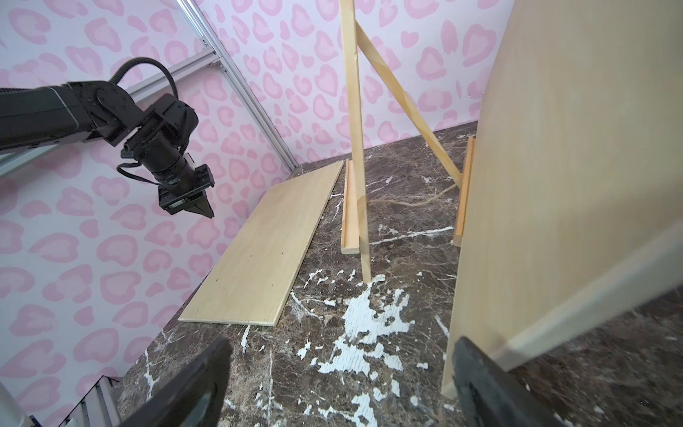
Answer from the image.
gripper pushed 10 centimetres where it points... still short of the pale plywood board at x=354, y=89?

Yep

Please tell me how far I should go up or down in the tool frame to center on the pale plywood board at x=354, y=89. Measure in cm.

8.5 centimetres up

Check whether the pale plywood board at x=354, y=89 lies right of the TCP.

Yep

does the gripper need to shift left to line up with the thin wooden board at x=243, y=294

Yep

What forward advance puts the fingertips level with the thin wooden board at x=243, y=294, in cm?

About 29.2 centimetres

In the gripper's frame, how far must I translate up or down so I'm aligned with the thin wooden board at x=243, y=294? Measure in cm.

25.3 centimetres down

